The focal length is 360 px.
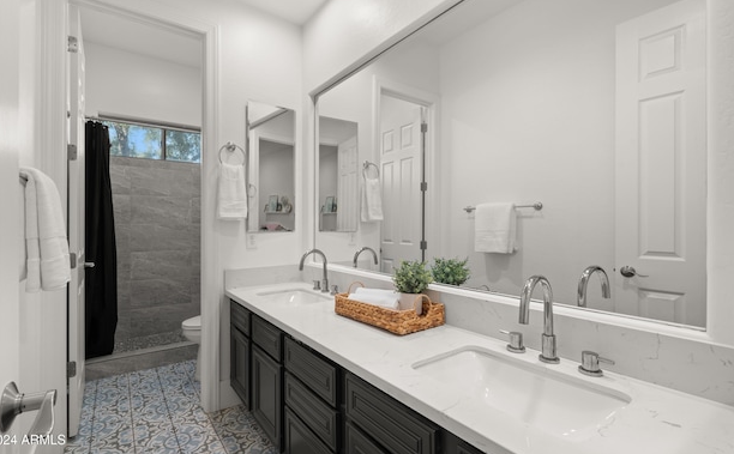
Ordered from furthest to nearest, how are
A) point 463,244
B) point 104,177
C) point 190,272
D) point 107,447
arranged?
1. point 190,272
2. point 104,177
3. point 107,447
4. point 463,244

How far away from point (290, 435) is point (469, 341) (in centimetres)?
91

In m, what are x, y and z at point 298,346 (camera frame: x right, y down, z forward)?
(-0.29, 0.50, 1.52)

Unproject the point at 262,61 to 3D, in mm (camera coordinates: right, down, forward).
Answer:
(-729, -1151, 2513)

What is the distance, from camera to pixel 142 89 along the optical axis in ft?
10.9

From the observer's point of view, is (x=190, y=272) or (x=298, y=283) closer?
(x=298, y=283)

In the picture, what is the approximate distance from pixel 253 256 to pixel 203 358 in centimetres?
71

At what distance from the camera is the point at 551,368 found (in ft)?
3.48

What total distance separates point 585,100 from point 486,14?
56cm

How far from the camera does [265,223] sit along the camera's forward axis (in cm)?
252

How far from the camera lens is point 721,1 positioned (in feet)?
2.82

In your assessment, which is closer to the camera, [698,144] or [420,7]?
[698,144]

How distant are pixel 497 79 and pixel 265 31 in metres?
1.83

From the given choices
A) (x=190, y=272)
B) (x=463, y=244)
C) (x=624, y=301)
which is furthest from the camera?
(x=190, y=272)

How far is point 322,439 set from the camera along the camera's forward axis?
4.39 ft

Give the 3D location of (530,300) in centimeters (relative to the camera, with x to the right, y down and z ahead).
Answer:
(54, 24, 118)

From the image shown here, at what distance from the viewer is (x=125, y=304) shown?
3371mm

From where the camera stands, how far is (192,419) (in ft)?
7.29

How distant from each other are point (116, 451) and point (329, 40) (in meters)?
2.67

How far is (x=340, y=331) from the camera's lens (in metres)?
1.46

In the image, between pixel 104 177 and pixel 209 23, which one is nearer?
pixel 209 23

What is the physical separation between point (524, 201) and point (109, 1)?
96.4 inches

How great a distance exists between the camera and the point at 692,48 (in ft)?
3.03
